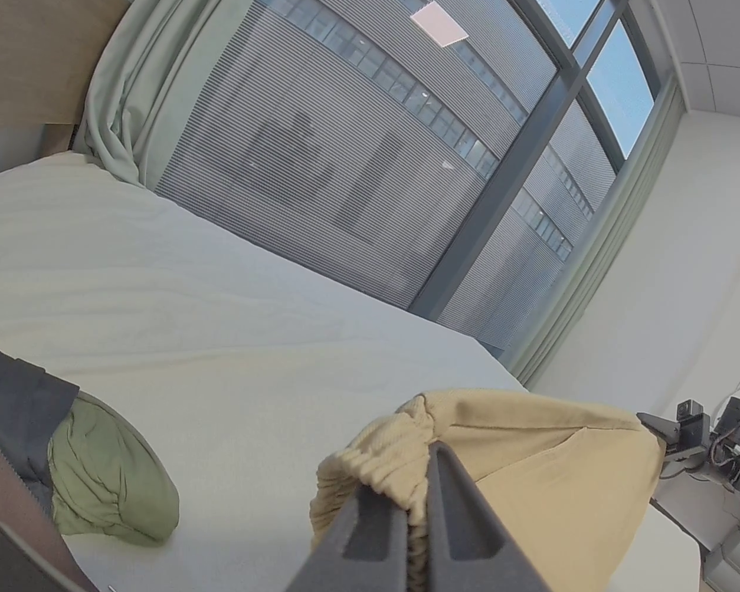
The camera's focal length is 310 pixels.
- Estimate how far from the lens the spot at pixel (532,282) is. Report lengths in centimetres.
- 175.5 cm.
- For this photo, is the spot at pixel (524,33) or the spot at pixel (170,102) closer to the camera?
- The spot at pixel (170,102).
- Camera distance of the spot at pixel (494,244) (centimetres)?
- 150.5 cm.
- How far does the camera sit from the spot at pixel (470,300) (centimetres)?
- 161.0 cm.
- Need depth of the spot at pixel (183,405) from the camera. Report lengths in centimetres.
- 32.9 cm.
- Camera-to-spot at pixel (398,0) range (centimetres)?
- 89.3 cm.
